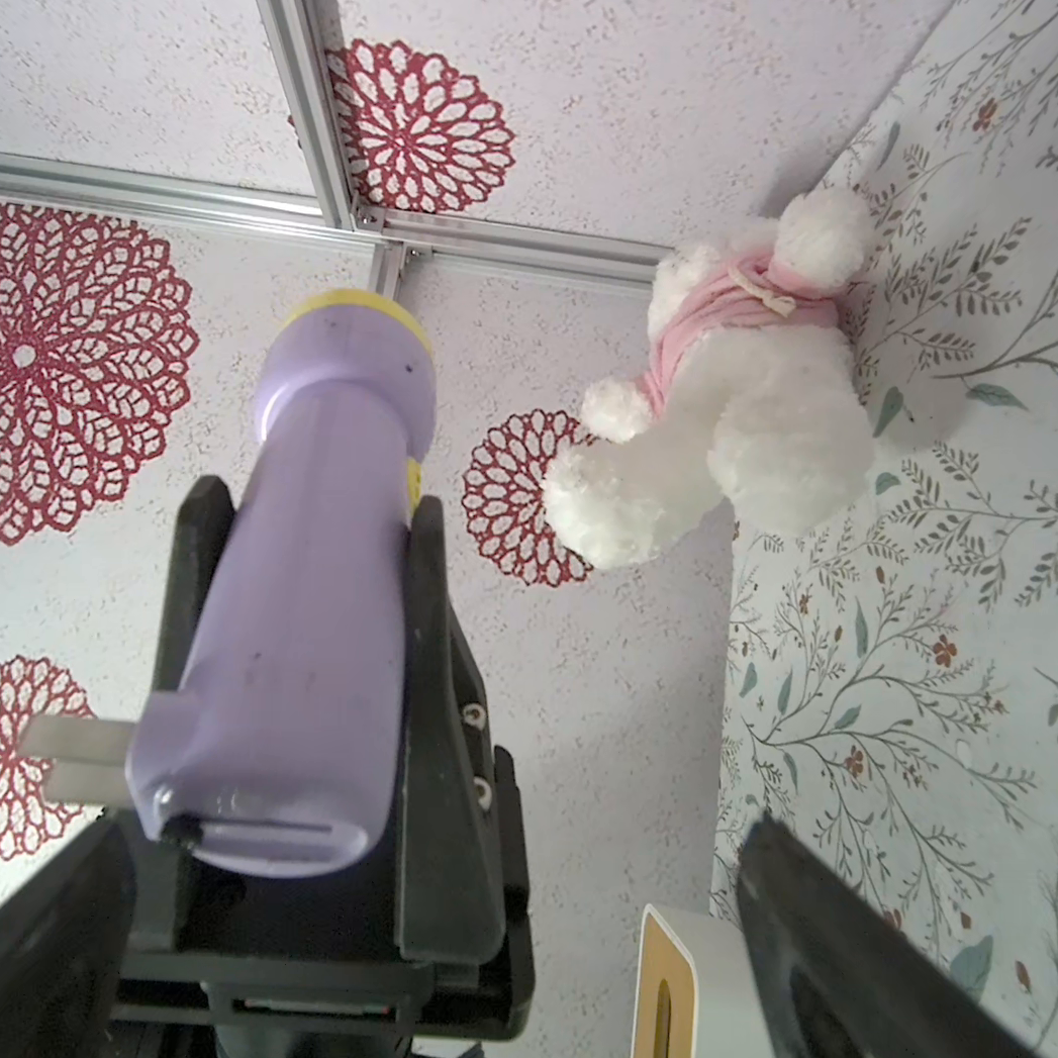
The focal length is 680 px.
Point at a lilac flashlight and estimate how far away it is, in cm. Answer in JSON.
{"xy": [265, 750], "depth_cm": 9.2}
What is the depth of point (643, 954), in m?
0.490
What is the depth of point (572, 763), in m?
0.633
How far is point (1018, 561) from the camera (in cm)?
27.9
